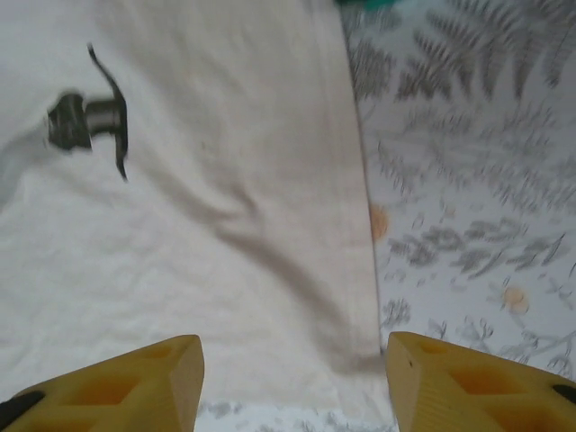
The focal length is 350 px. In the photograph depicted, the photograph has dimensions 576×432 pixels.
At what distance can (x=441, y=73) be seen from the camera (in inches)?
9.93

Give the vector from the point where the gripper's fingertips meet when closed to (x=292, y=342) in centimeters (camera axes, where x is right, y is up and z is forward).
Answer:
(0.0, -5.7, 16.2)

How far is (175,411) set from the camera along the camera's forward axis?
73 mm

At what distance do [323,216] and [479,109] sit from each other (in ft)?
0.433

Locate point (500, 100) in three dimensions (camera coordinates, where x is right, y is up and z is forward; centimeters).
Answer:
(14.5, 8.0, 24.0)

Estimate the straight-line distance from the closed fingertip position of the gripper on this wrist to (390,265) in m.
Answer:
0.167

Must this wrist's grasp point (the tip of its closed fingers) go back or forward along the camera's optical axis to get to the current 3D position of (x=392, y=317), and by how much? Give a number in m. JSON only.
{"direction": "forward", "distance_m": 0.148}

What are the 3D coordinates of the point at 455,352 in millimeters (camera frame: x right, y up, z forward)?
(36, -30, 76)

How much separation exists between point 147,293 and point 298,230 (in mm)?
137

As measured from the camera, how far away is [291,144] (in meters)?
0.273

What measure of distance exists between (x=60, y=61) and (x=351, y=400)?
1.308 feet

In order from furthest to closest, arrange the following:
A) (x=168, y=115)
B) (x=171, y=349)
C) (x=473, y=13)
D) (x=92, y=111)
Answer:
(x=92, y=111), (x=168, y=115), (x=473, y=13), (x=171, y=349)

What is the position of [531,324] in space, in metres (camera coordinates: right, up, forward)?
(0.153, -0.069, 0.221)

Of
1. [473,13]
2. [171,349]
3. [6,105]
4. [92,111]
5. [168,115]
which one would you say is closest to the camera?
[171,349]

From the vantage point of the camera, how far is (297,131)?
0.273 m

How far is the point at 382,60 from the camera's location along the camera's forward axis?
10.38 inches

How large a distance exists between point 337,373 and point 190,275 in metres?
0.134

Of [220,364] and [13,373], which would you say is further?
[13,373]

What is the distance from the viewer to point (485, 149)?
0.239 m

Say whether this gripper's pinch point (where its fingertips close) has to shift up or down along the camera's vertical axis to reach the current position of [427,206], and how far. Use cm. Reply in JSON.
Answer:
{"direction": "up", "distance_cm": 4.2}

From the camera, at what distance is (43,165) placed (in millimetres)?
330

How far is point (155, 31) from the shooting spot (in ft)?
1.041

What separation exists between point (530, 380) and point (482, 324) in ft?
0.610

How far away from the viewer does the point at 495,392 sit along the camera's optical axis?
7.0 cm

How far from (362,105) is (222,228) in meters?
0.143

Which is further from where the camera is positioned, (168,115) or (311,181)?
(168,115)

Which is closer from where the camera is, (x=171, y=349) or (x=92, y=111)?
(x=171, y=349)
